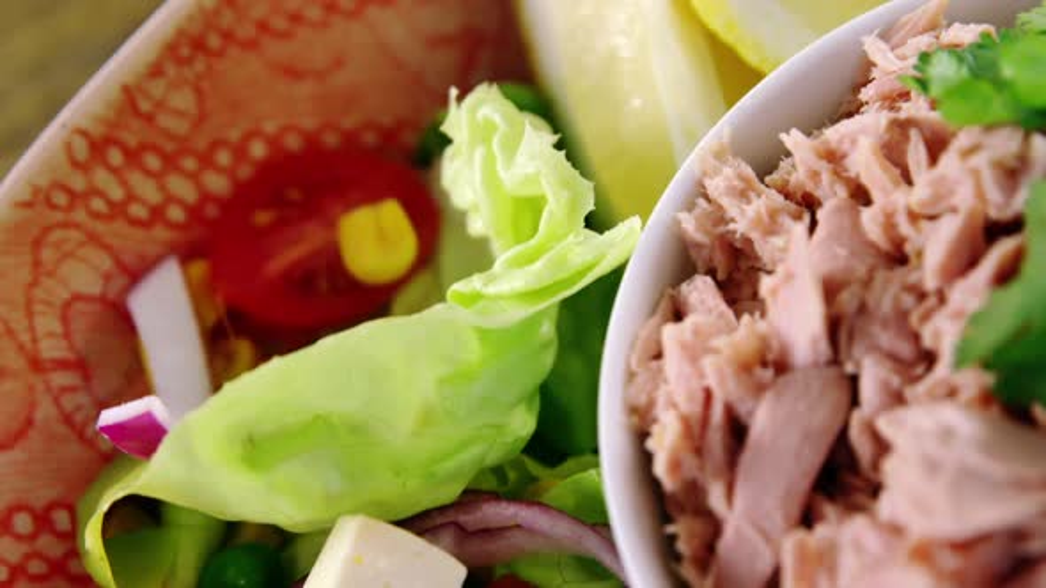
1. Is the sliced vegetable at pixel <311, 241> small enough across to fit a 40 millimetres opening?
yes
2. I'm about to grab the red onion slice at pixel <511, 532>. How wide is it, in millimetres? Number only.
6
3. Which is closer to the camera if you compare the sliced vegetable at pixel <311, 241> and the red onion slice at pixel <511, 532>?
red onion slice
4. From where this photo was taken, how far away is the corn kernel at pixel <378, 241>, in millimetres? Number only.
199
